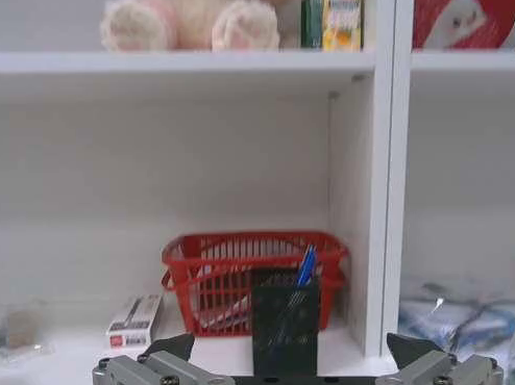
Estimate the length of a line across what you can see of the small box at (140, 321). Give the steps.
Real size ≈ 6.4 cm
Opposite edges: (112, 321), (157, 321)
Size in the image = 157 - 112 = 45 px
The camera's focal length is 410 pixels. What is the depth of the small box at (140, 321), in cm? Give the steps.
Distance from the camera = focal length * real size / size in the image = 410 * 6.4 / 45 = 58.3 cm
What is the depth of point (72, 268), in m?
0.69
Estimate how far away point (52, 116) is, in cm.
62.8
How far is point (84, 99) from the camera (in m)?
0.58
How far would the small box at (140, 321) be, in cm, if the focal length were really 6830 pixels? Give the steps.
Distance from the camera = focal length * real size / size in the image = 6830 * 6.4 / 45 = 971.4 cm
